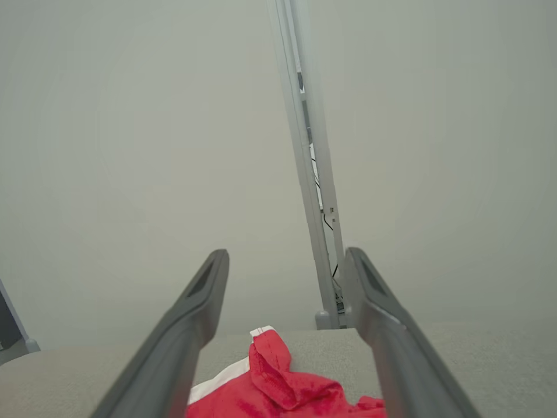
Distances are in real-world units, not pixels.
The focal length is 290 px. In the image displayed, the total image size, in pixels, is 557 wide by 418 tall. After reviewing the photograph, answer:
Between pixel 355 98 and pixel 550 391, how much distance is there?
0.54 metres

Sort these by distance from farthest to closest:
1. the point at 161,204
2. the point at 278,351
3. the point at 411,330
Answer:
the point at 161,204, the point at 278,351, the point at 411,330

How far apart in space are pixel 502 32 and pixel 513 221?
360mm

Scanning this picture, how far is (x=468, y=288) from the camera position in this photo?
2.059ft

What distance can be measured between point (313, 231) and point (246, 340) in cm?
30.8

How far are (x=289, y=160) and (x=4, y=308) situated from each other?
1.72m

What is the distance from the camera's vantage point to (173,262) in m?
0.74

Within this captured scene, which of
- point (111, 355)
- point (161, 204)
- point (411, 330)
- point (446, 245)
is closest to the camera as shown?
point (411, 330)

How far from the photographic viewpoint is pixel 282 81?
0.62 meters

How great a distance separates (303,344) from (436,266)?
0.40 m

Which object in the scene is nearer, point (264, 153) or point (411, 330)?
point (411, 330)

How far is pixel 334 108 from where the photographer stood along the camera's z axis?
0.61m

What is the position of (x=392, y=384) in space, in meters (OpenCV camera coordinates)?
(0.026, 0.040, 0.061)

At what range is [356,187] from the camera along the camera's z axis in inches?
24.99

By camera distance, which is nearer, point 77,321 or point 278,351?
point 278,351

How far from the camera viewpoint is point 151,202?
71.5 cm

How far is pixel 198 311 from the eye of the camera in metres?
0.08

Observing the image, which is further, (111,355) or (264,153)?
(264,153)

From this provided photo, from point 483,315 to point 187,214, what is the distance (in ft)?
2.42

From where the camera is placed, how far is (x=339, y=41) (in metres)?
0.58

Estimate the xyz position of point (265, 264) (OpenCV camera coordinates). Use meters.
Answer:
(-0.031, 0.139, 0.704)

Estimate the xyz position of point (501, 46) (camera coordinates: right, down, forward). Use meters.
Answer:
(0.409, -0.297, 0.528)

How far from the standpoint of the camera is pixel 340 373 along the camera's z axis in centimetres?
32.7
